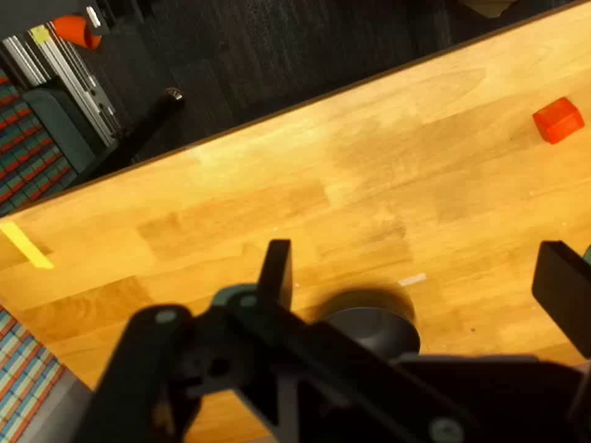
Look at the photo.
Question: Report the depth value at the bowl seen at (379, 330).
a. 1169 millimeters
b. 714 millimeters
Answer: b

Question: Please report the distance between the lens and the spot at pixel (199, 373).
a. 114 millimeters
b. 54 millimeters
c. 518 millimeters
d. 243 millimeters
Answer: a

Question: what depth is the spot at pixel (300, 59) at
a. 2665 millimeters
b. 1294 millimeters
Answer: b

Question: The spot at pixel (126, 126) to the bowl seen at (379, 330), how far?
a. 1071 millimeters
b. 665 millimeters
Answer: a

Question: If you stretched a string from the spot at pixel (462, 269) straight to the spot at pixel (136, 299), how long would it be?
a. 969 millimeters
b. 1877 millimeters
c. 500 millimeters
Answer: c

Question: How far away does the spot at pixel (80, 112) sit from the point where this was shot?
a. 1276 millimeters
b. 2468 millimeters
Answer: a

